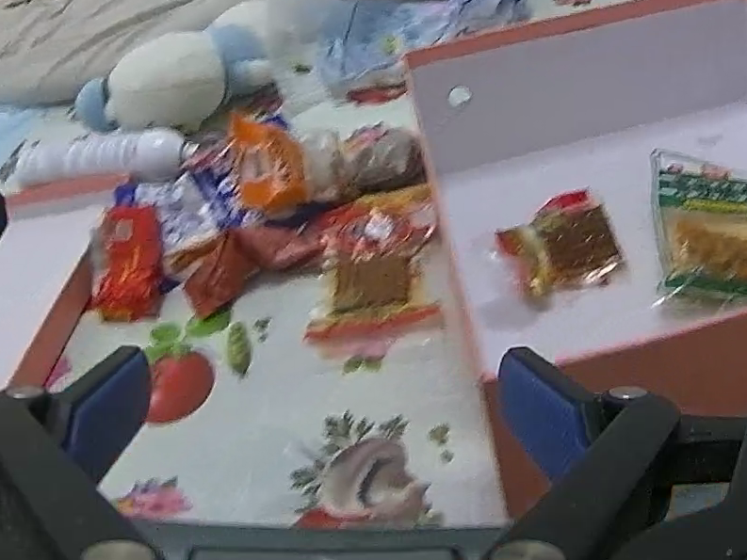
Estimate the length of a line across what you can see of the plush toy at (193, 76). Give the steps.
Physical size ≈ 22.7 cm
Edge pixels: (79, 119), (264, 50)
Size in the image = √((264 - 79)² + (119 - 50)²) = 197 px
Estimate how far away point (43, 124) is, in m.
0.958
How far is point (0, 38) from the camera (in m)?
1.215
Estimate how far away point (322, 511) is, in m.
0.361
